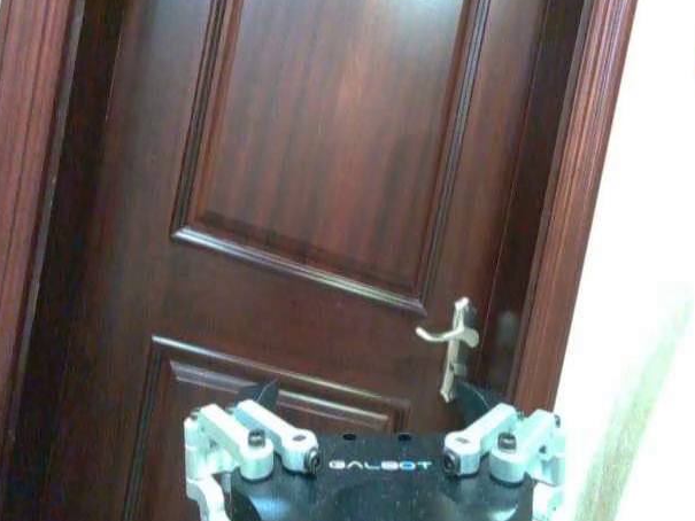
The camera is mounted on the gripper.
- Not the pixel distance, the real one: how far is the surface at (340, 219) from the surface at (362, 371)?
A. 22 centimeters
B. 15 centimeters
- A
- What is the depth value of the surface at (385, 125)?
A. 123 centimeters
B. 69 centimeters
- B
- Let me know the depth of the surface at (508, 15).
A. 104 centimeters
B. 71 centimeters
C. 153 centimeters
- B
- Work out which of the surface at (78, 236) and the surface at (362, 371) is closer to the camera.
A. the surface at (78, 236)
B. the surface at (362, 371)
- A
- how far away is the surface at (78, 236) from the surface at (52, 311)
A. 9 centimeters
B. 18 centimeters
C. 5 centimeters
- A
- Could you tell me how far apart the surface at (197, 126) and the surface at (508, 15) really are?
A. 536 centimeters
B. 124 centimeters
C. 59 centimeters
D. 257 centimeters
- C
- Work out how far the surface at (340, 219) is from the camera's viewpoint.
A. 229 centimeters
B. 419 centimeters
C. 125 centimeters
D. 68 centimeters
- D
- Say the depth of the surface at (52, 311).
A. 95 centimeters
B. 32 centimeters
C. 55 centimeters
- C
